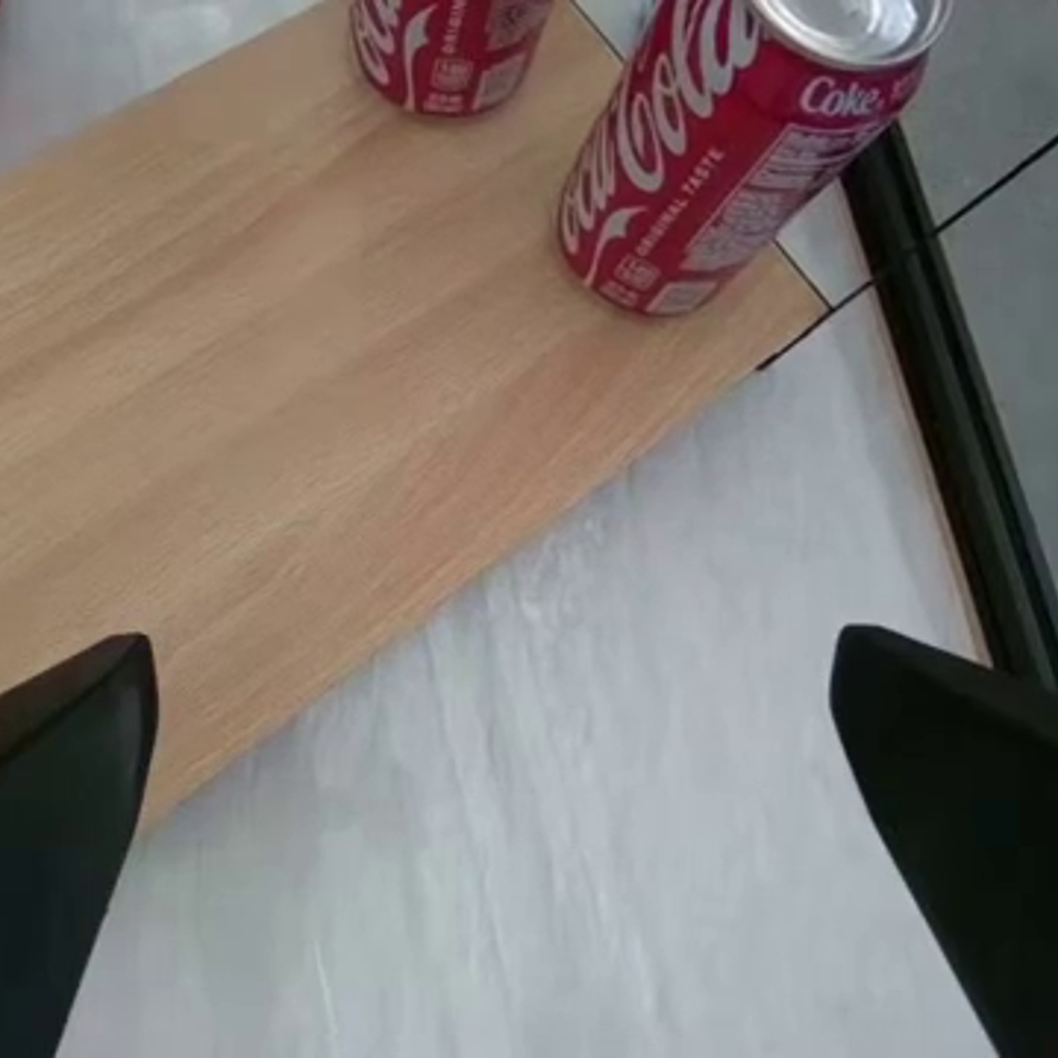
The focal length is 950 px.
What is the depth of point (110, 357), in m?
0.30
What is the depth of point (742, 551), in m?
0.36
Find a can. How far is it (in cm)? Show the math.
Pixel: (445, 48)
Opposite edges: (357, 58), (527, 58)
Size in pixels = 527 - 357 = 170 px
Physical size ≈ 5.7 cm
Depth = focal length · physical size / size in pixels = 950 · 5.7 / 170 = 31.9 cm
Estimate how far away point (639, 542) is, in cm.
35.7
